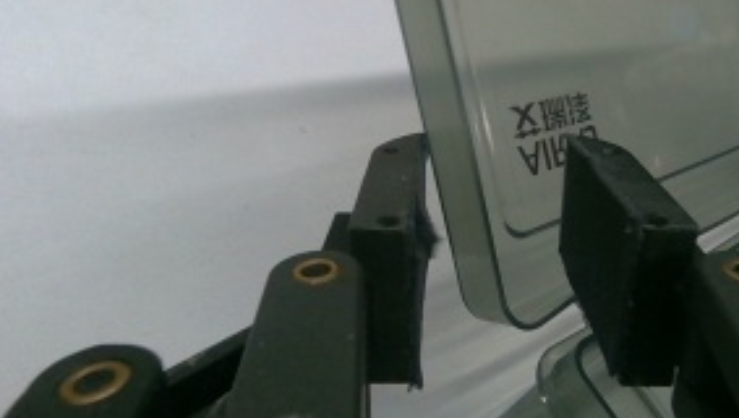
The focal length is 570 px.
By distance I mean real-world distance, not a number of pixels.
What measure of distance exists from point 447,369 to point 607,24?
106mm

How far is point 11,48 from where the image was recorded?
6.06 inches

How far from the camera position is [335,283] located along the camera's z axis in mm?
70

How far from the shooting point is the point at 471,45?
12.4 cm

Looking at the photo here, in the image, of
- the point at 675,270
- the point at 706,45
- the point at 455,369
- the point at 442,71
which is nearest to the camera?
the point at 675,270

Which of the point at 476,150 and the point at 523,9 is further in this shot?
the point at 523,9

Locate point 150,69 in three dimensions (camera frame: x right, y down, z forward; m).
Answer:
(-0.060, -0.039, 0.163)

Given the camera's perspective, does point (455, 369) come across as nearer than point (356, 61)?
Yes

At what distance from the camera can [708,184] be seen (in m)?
0.163

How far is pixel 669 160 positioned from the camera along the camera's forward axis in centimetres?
15.9

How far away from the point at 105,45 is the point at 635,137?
0.497ft

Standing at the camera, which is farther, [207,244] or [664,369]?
[207,244]

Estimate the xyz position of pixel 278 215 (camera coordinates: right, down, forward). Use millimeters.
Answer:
(-22, 1, 144)

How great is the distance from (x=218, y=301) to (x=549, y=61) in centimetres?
9.8

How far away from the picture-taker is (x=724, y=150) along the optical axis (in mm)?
170

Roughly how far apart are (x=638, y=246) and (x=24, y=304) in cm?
11.0

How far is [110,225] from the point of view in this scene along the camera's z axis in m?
0.131

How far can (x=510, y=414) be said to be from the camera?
0.110m

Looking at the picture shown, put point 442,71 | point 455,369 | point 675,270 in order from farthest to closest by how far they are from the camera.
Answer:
point 455,369 > point 442,71 > point 675,270

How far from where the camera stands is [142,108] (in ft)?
0.502

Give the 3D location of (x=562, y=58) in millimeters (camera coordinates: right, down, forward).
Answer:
(51, -40, 144)

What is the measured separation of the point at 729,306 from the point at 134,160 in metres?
0.129

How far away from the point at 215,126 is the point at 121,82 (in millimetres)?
27
